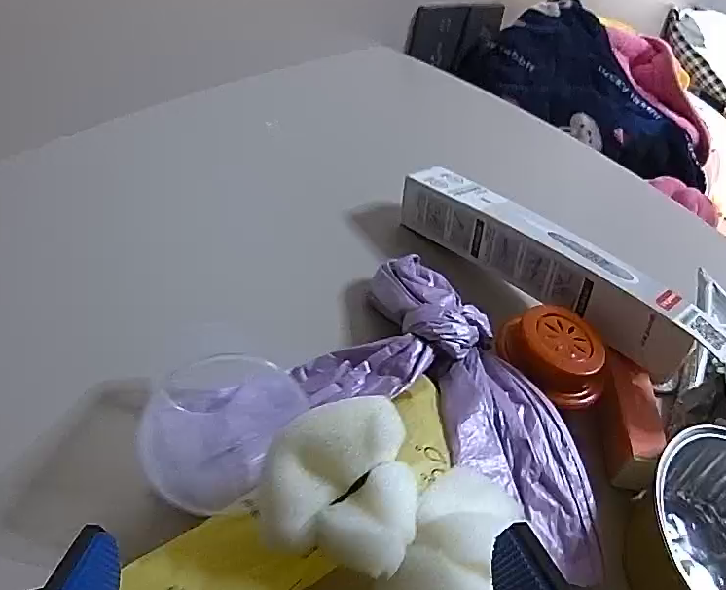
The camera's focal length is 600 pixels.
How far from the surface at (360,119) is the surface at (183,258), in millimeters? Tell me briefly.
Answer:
Going straight from the surface at (183,258) to the surface at (360,119) covers 186 millimeters.
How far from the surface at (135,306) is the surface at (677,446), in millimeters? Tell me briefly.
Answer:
Going straight from the surface at (677,446) to the surface at (135,306) covers 209 millimeters.
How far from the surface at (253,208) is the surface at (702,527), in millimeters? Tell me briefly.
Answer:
Going straight from the surface at (702,527) to the surface at (253,208) covers 245 millimeters.
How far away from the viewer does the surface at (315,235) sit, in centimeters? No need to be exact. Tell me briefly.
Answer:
The distance from the camera to the surface at (315,235) is 28 centimeters.
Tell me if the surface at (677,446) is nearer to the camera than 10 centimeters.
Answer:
no
